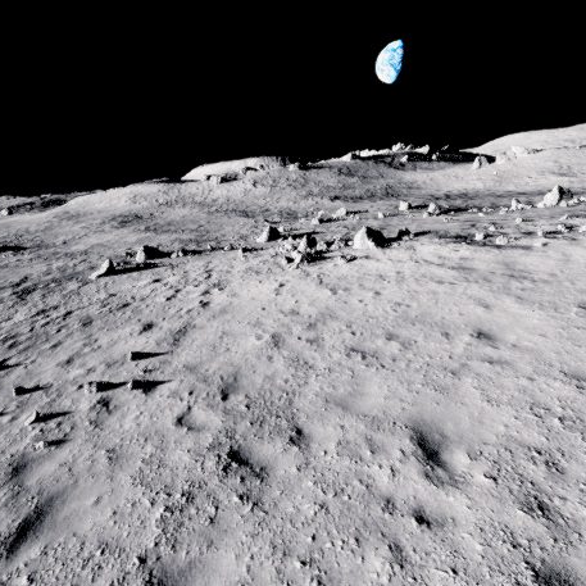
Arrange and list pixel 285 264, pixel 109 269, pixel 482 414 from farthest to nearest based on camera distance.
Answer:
pixel 109 269
pixel 285 264
pixel 482 414

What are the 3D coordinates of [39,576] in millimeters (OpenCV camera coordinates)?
(-3102, 3429, 4973)

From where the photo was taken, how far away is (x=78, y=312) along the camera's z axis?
59.1ft

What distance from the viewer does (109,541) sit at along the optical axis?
212 inches

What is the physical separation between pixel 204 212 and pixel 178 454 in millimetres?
70290

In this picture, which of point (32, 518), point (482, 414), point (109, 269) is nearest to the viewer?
point (32, 518)

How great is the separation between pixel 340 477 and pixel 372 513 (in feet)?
2.38

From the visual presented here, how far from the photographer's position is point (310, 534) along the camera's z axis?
5.27m

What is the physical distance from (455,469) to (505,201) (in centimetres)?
4916

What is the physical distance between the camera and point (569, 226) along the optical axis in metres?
17.4

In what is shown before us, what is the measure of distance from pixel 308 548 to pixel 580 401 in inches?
189

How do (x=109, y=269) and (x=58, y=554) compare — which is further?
(x=109, y=269)

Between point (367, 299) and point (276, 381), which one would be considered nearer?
point (276, 381)

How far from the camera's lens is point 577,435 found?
6.34 meters

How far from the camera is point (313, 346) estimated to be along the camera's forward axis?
10.4 meters

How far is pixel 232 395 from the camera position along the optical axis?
8627mm

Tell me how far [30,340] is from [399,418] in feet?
45.1

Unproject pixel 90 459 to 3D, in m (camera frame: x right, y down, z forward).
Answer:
(-3.55, 2.88, 7.05)

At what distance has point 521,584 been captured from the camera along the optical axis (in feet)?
14.8

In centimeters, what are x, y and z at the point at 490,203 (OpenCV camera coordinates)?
(2199, -1035, 4843)

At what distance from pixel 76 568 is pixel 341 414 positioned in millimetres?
4476

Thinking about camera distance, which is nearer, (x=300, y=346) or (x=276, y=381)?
(x=276, y=381)

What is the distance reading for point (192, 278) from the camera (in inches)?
871
